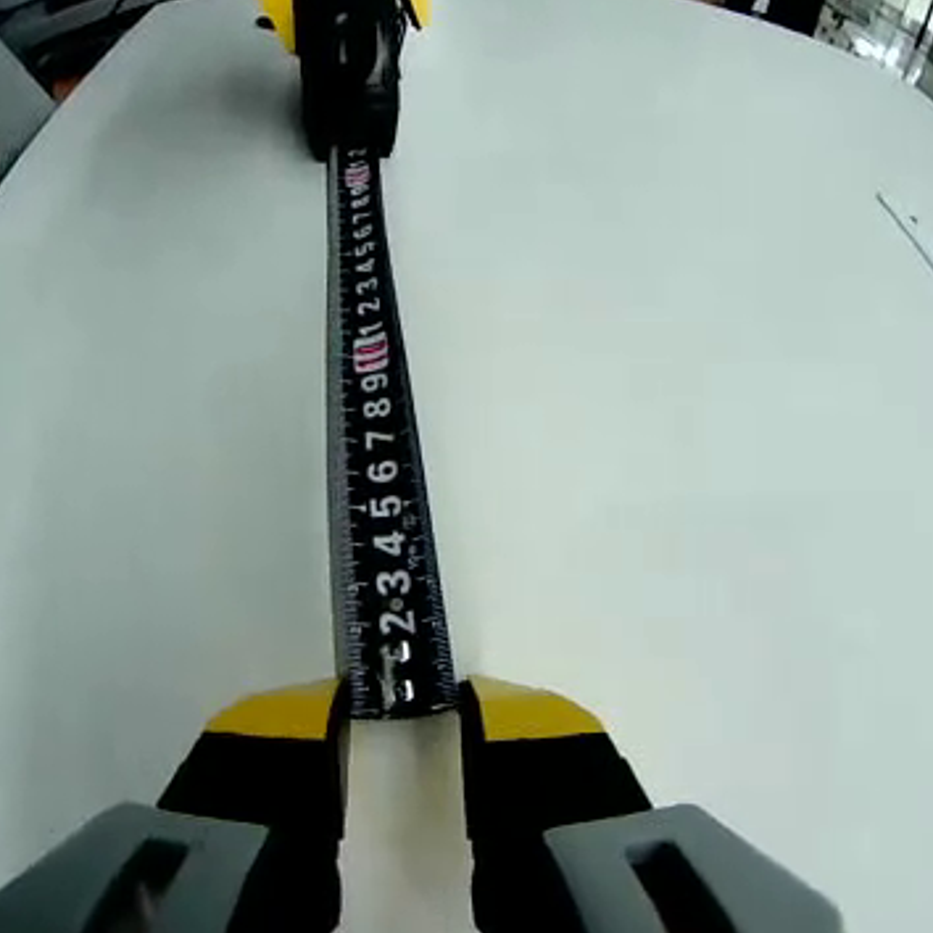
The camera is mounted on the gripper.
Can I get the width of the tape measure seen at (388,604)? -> Somewhere near 0.9 inches.
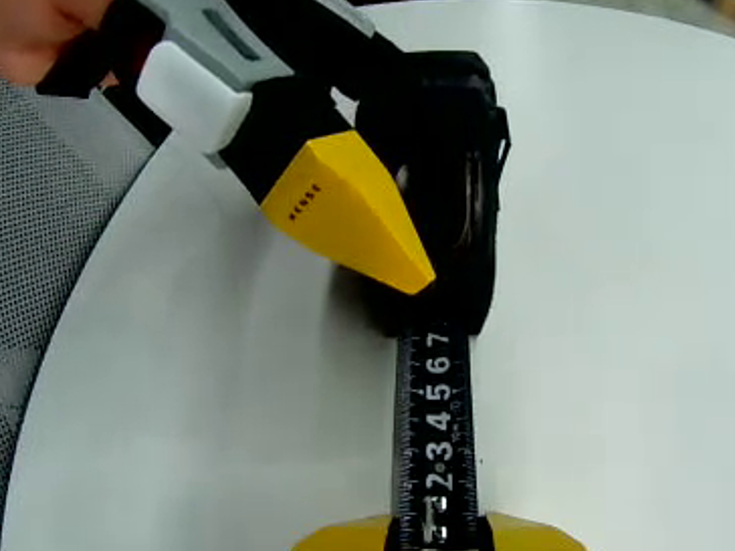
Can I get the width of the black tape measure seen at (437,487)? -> Somewhere near 0.9 inches.
